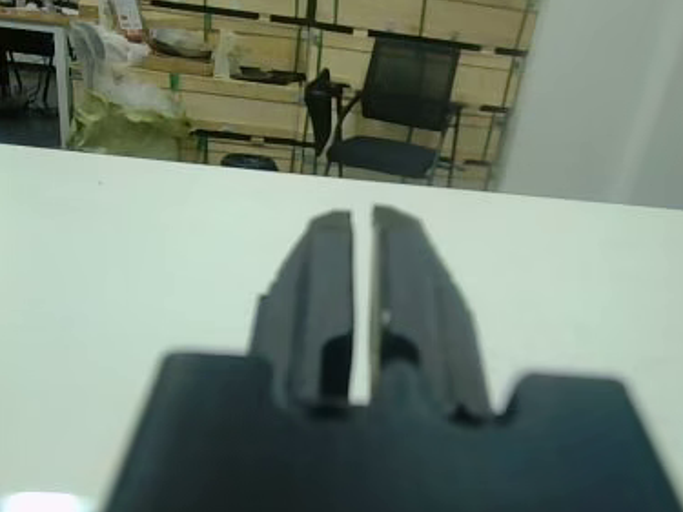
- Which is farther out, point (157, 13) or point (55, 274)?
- point (157, 13)
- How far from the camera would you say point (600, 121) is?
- 2.79 meters
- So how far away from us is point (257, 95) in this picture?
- 2.62 meters
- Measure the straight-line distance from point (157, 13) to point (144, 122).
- 0.82 meters
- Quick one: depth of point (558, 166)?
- 2.89 meters
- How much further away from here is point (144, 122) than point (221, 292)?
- 1.96 meters
